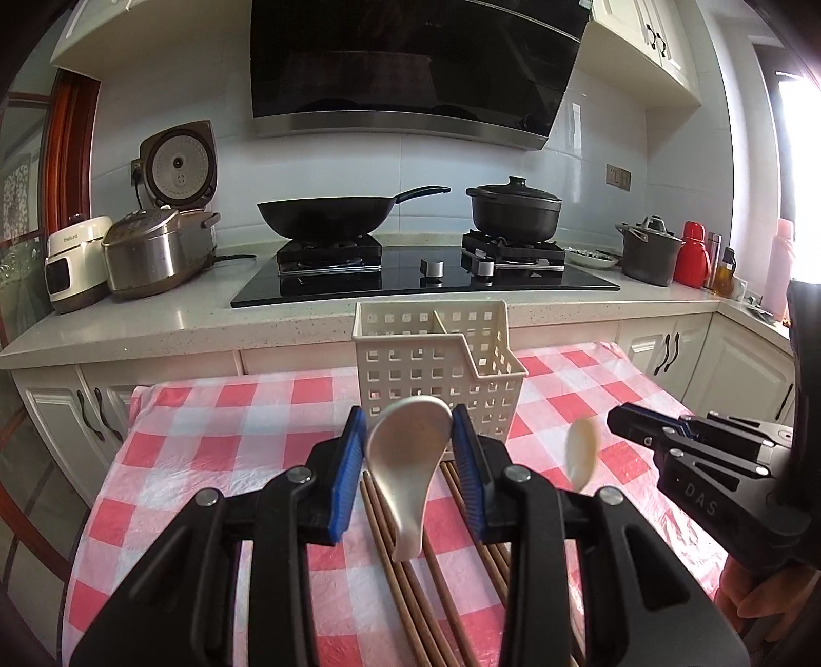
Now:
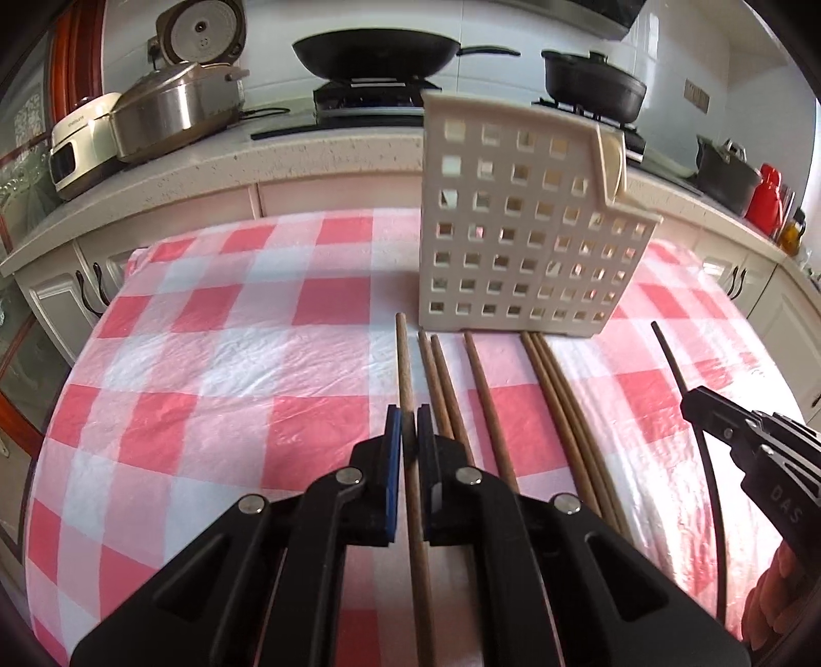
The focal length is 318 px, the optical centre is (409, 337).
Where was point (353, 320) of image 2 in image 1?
hidden
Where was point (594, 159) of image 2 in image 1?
[464, 353]
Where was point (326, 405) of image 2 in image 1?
hidden
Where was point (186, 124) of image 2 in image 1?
[170, 272]
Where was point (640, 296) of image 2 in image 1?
[547, 409]
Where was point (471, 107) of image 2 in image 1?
[380, 341]
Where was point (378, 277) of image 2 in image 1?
[339, 431]
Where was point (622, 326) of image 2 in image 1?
[526, 440]
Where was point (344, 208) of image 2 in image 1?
[309, 368]
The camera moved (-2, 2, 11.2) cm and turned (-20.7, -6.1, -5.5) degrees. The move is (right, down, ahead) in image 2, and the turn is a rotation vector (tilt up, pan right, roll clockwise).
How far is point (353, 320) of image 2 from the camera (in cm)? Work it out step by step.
Same point in image 1: hidden, so can't triangulate
Depth ~ 22.3 cm
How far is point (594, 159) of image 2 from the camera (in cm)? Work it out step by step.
Same point in image 1: (464, 353)
Lens distortion: too large to triangulate
Depth ~ 12.0 cm
